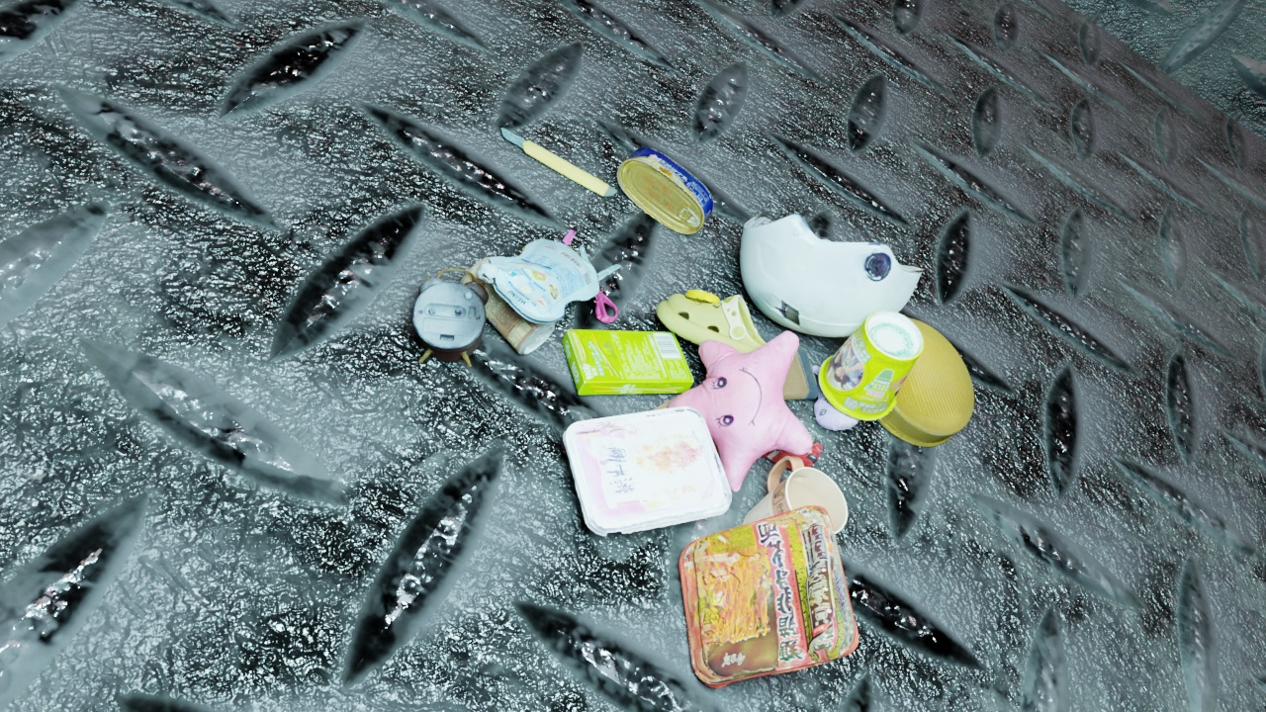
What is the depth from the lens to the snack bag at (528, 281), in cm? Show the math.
Edge pixels: (508, 304), (586, 253)
Actual size across the view: about 11.2 cm
Size in pixels = sqrt((586 - 508)^2 + (304 - 253)^2) = 93 px
Focal length: about 910 px
Depth = focal length * actual size / size in pixels = 910 * 11.2 / 93 = 109.6 cm
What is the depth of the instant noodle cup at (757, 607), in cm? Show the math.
Edge pixels: (685, 614), (845, 577)
Actual size across the view: about 17.7 cm
Size in pixels = sqrt((845 - 685)^2 + (614 - 577)^2) = 164 px
Depth = focal length * actual size / size in pixels = 910 * 17.7 / 164 = 98.2 cm
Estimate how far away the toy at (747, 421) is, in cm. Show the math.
Edge pixels: (732, 348), (732, 491)
Actual size across the view: about 17.3 cm
Size in pixels = 491 - 348 = 143 px
Depth = focal length * actual size / size in pixels = 910 * 17.3 / 143 = 110.1 cm
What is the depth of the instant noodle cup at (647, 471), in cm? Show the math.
Edge pixels: (574, 485), (720, 457)
Actual size across the view: about 16.8 cm
Size in pixels = sqrt((720 - 574)^2 + (485 - 457)^2) = 149 px
Depth = focal length * actual size / size in pixels = 910 * 16.8 / 149 = 102.6 cm
